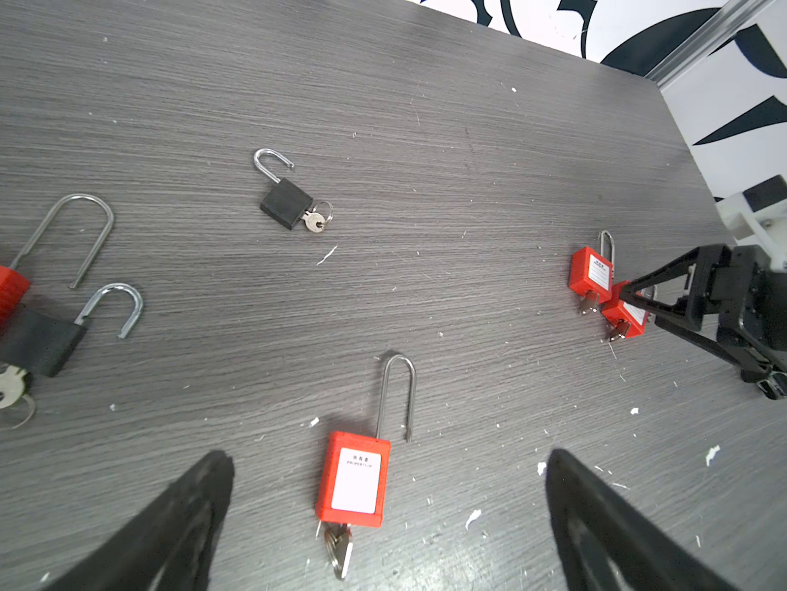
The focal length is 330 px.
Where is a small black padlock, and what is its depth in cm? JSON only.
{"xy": [288, 204], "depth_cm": 25.8}
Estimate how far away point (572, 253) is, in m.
0.381
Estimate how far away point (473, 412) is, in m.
0.270
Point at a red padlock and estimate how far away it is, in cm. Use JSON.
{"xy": [350, 503], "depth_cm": 19.8}
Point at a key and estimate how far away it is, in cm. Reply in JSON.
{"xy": [6, 384], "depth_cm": 17.2}
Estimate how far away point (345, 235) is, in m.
0.281
